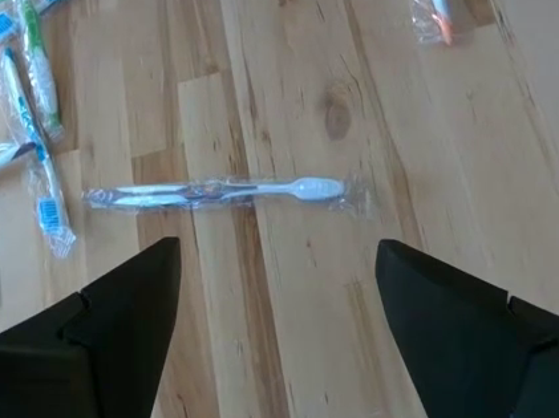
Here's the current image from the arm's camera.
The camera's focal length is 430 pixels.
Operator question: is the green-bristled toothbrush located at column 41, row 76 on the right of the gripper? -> No.
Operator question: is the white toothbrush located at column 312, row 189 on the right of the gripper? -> Yes.
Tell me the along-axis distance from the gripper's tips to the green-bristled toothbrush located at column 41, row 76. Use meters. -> 0.266 m.
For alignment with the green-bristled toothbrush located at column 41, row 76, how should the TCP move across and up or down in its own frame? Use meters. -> 0.176 m left, then 0.024 m up.
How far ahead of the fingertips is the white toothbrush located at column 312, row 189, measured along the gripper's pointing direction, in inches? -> 6.2 in.
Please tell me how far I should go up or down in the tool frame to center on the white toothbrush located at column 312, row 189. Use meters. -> 0.035 m down.
